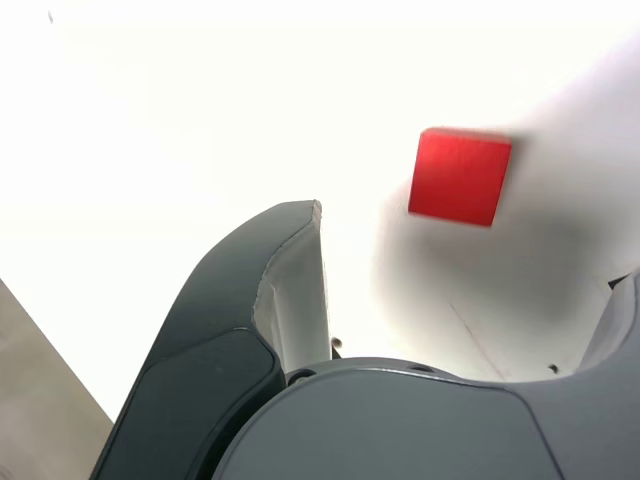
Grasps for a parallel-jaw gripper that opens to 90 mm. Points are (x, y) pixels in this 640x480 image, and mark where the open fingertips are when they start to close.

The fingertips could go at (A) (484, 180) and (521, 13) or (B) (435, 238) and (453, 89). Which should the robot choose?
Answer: B

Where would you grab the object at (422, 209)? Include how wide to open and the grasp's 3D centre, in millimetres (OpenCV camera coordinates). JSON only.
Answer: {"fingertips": [[398, 160], [521, 179]], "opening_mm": 63, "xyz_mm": [75, -38, 208]}

